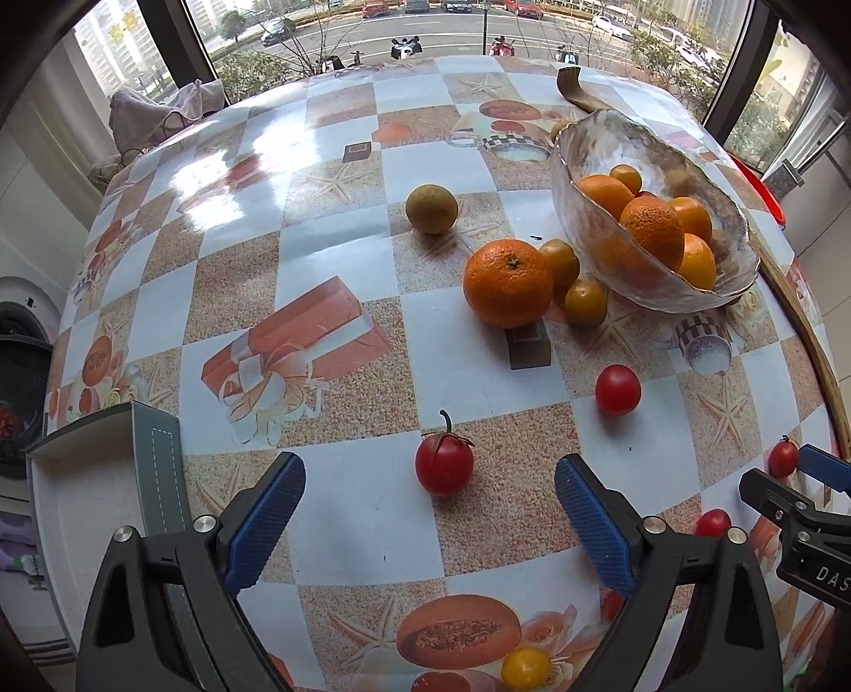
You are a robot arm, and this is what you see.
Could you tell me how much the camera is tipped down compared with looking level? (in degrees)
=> 68
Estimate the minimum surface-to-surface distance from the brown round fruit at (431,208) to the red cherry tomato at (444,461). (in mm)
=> 92
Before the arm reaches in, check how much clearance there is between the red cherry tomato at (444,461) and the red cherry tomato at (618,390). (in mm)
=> 57
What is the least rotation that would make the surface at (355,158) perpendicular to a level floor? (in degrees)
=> 90
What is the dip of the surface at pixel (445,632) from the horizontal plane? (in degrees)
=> 0
